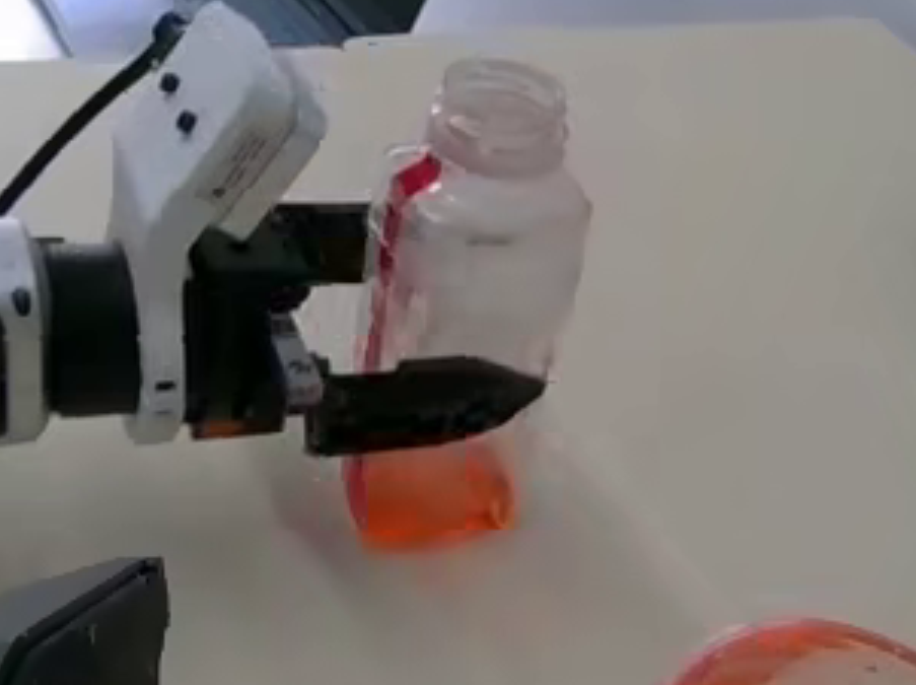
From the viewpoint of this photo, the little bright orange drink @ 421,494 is 15.6 inches away.
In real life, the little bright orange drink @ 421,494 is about 2.2 inches long.
